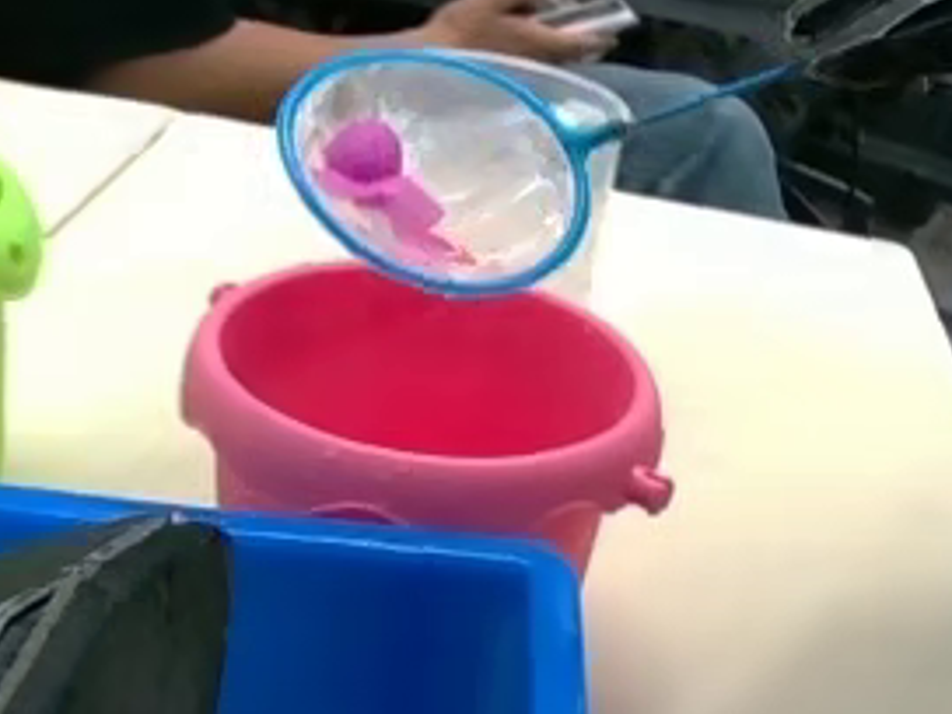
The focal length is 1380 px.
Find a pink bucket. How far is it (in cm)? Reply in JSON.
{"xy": [348, 393], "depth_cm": 36.7}
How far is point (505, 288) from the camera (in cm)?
35.4
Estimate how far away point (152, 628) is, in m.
0.081
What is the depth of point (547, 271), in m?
0.352
